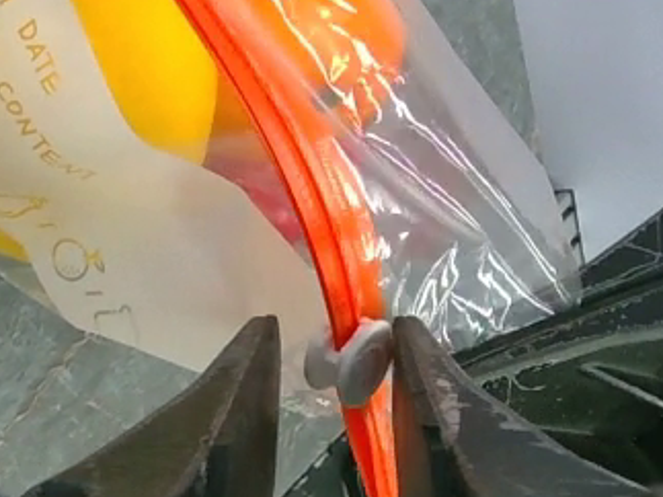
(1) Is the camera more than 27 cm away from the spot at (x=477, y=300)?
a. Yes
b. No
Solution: b
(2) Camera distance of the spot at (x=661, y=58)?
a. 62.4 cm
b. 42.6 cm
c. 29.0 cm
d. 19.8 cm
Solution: a
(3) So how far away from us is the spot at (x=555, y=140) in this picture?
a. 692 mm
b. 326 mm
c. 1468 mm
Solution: a
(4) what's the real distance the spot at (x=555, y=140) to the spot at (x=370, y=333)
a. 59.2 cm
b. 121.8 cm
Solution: a
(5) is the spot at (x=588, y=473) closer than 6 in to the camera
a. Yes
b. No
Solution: a
